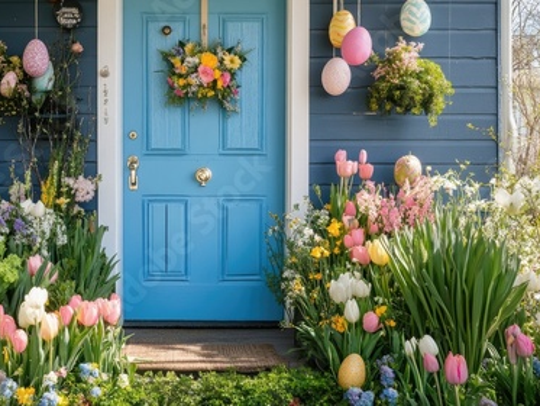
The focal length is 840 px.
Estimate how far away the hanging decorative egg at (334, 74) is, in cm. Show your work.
Edge pixels: (336, 56), (336, 96)
Real size ~ 20.8 cm
Size in the image = 96 - 56 = 40 px
Distance from the camera = focal length * real size / size in the image = 840 * 20.8 / 40 = 436.8 cm
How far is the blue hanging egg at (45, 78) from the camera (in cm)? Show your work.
Edge pixels: (32, 90), (54, 70)
Real size ~ 15.6 cm
Size in the image = sqrt((54 - 32)**2 + (90 - 70)**2) = 30 px
Distance from the camera = focal length * real size / size in the image = 840 * 15.6 / 30 = 436.8 cm
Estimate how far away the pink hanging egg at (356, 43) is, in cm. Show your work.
Edge pixels: (356, 26), (356, 66)
Real size ~ 20.8 cm
Size in the image = 66 - 26 = 40 px
Distance from the camera = focal length * real size / size in the image = 840 * 20.8 / 40 = 436.8 cm
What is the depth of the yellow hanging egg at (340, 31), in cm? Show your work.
Edge pixels: (350, 12), (329, 41)
Real size ~ 18.9 cm
Size in the image = sqrt((350 - 329)**2 + (41 - 12)**2) = 36 px
Distance from the camera = focal length * real size / size in the image = 840 * 18.9 / 36 = 441.0 cm
